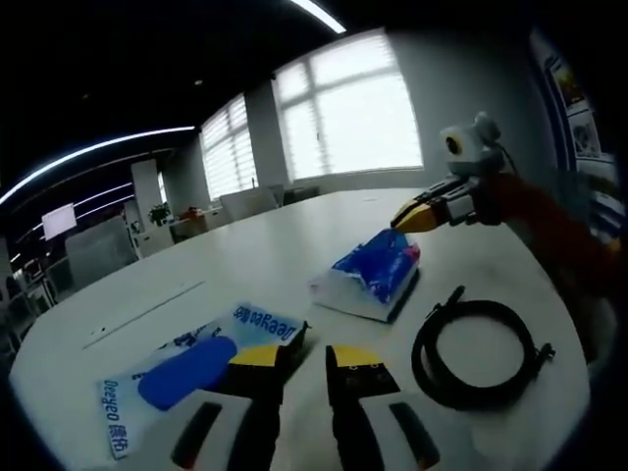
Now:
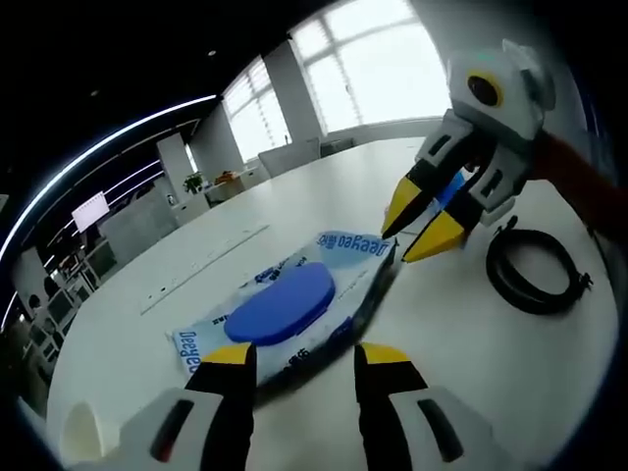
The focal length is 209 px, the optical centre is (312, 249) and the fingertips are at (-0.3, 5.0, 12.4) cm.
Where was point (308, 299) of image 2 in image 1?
[210, 374]
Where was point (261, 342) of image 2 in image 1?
[164, 410]
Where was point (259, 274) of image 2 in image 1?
[178, 337]
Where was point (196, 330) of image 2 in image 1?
[118, 380]
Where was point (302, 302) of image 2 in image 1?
[204, 376]
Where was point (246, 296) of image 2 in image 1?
[162, 359]
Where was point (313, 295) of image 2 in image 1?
[213, 372]
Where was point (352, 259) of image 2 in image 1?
[259, 339]
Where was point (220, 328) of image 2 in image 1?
[136, 385]
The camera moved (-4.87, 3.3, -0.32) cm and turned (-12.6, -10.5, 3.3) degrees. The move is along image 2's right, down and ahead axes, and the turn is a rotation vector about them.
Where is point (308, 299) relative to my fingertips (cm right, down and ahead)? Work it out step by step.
In image 1: (210, 374)
Lens distortion: too large to triangulate
Estimated depth ~ 16.3 cm
Right of the camera = (x - centre x) * depth / focal length = (308 - 312) * 16.3 / 209 = -0.3 cm
Down from the camera = (y - centre y) * depth / focal length = (299 - 249) * 16.3 / 209 = 3.9 cm
Offset = (right, down, depth) - fingertips = (-0.3, 3.9, 16.3) - (-0.3, 5.0, 12.4) = (0.0, -1.1, 3.9) cm
Between the fingers? no
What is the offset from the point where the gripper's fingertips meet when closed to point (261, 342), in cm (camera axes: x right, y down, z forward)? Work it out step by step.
In image 1: (164, 410)
Lens distortion: too large to triangulate
Estimated depth ~ 13.8 cm
Right of the camera ~ -3.7 cm
Down from the camera ~ 6.8 cm
Offset = (right, down, depth) - fingertips = (-3.7, 6.8, 13.8) - (-0.3, 5.0, 12.4) = (-3.4, 1.8, 1.4) cm
Between the fingers? maybe
